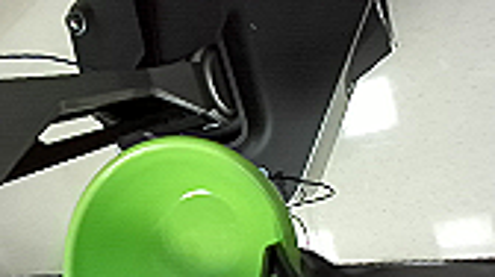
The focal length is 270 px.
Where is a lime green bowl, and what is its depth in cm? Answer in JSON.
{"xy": [178, 213], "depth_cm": 18.7}
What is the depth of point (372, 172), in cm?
71.6
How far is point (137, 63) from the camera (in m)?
0.560
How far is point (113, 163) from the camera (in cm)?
16.3
